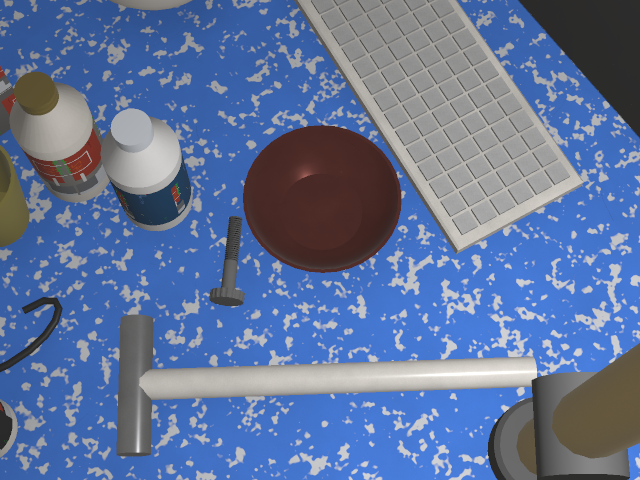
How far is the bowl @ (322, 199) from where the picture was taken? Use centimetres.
85.7 cm from the camera.
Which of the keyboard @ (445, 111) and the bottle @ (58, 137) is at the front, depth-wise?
The closer one is the bottle.
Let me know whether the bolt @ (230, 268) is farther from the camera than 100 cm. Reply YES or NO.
NO
